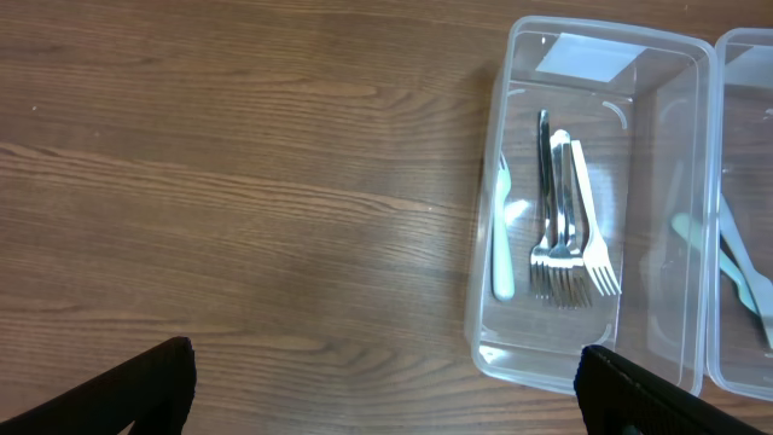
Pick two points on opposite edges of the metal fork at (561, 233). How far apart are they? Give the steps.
True size: about 18.1 cm
Edges: (550, 139), (570, 306)
Size in the image = sqrt((570 - 550)^2 + (306 - 139)^2) = 168 px
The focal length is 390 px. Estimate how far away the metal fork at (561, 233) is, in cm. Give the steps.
Distance from the camera = focal length * true size / size in the image = 390 * 18.1 / 168 = 42.0 cm
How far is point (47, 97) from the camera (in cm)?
44.2
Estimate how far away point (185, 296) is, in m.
0.414
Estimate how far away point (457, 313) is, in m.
0.413
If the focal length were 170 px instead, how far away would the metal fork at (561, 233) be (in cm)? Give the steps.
Distance from the camera = focal length * true size / size in the image = 170 * 18.1 / 168 = 18.3 cm
